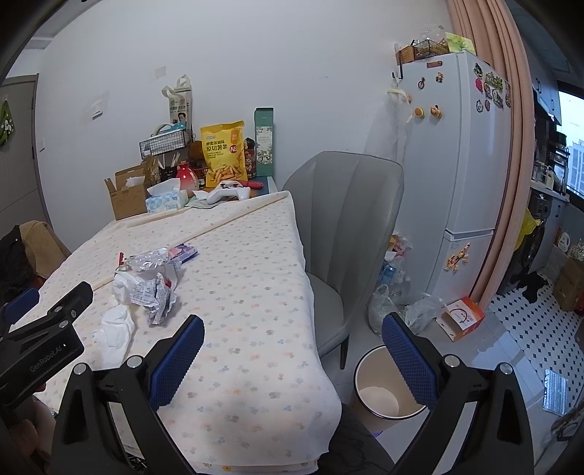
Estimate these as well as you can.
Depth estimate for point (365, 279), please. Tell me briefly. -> Seen from the camera, point (365, 279) lies at a depth of 57.6 cm.
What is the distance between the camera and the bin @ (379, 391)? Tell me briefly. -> The bin @ (379, 391) lies at roughly 63.9 cm from the camera.
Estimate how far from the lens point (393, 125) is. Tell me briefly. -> Seen from the camera, point (393, 125) lies at a depth of 103.6 cm.
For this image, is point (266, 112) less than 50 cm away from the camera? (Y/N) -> N
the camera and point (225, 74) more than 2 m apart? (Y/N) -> N
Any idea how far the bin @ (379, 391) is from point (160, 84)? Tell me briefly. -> Between the bin @ (379, 391) and point (160, 84), the distance is 173.5 cm.
